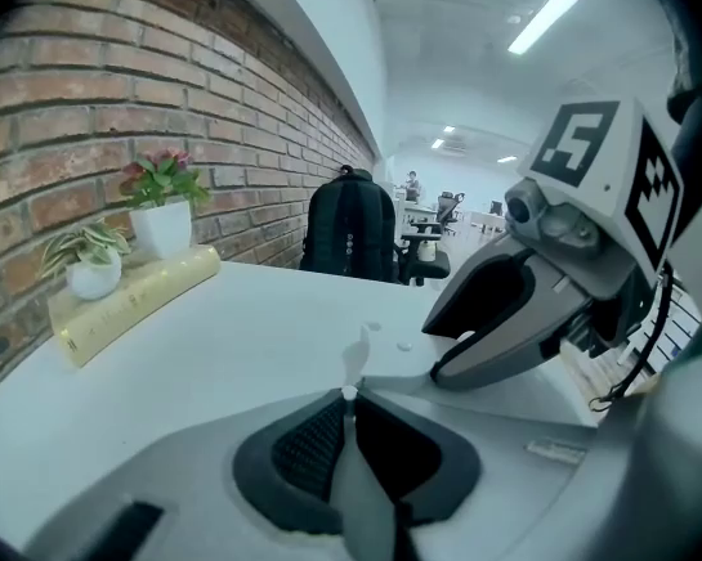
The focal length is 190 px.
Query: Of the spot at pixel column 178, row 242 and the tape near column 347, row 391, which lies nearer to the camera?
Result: The tape near column 347, row 391.
